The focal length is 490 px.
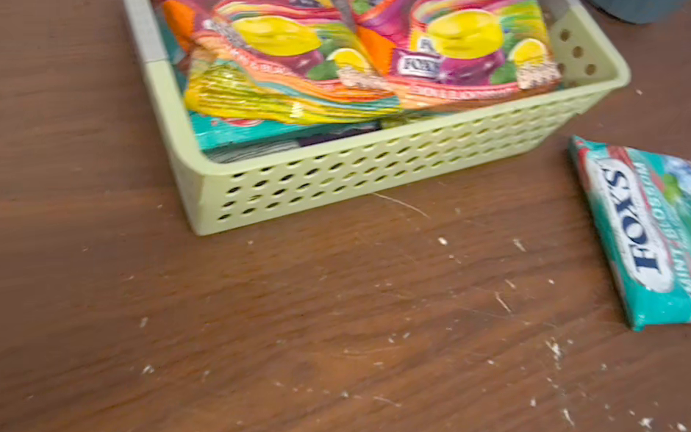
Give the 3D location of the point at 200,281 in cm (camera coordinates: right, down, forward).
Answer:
(-8.4, 3.5, 27.6)

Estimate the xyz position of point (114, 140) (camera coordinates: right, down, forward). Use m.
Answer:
(-0.147, -0.044, 0.291)

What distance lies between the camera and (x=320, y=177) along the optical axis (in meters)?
0.28

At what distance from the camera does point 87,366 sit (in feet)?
0.78

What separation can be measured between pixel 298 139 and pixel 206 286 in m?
0.10

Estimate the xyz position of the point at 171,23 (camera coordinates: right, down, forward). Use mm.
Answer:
(-100, -102, 263)

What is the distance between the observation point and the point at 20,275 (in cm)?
24.0

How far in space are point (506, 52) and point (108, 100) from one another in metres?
0.26

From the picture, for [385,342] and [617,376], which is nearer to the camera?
[385,342]

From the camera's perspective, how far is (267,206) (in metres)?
0.29

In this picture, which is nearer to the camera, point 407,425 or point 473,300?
point 407,425

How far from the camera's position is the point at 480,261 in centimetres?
35.4

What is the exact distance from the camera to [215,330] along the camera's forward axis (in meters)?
0.27

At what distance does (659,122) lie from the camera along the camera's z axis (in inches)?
19.28

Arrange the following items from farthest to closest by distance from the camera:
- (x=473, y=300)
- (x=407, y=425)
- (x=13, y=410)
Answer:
(x=473, y=300)
(x=407, y=425)
(x=13, y=410)

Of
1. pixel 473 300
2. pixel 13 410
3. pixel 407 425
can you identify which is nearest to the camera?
pixel 13 410

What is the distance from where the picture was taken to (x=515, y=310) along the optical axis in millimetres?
348

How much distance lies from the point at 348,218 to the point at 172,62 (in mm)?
144

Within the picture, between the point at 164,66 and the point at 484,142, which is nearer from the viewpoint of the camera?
the point at 164,66

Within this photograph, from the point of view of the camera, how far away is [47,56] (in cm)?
29.8

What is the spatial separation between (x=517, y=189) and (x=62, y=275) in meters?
0.32

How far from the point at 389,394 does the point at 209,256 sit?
0.409 feet

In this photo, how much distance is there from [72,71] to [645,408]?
1.371 ft
